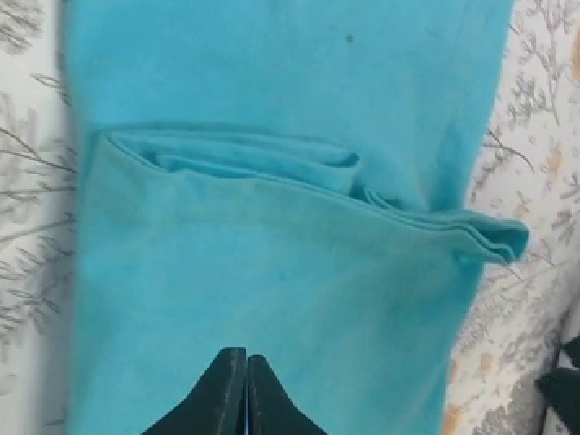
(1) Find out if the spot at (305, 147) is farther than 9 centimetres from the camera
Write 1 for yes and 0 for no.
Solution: 1
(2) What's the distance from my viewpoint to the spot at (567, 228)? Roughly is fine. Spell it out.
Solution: Forty-four centimetres
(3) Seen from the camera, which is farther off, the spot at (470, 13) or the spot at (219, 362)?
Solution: The spot at (470, 13)
